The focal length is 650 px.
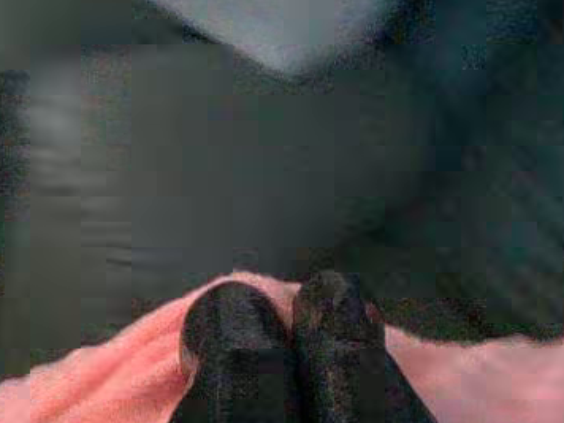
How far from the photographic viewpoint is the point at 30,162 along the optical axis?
44.1 centimetres

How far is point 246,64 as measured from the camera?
606mm

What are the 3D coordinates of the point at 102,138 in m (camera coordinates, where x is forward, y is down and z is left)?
(0.451, -0.051, 0.126)

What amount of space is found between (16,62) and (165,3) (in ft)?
0.638

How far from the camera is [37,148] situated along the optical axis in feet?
1.450

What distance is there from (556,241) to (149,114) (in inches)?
20.79

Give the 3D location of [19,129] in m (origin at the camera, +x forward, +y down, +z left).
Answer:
(0.454, -0.059, 0.186)

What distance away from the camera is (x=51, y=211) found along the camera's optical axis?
0.436 m

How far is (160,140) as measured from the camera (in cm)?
47.4

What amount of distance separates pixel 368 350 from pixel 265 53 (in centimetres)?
56.1

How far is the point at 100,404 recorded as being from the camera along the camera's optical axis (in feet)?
0.379

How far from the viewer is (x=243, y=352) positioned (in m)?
0.075

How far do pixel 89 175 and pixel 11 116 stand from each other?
0.087m

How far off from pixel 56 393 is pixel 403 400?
8.9 centimetres

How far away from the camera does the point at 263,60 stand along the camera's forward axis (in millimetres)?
620

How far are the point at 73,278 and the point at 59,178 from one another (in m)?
0.071

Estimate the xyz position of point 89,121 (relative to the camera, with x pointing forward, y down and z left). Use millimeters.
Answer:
(456, -64, 136)

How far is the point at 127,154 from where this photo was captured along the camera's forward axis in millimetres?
453
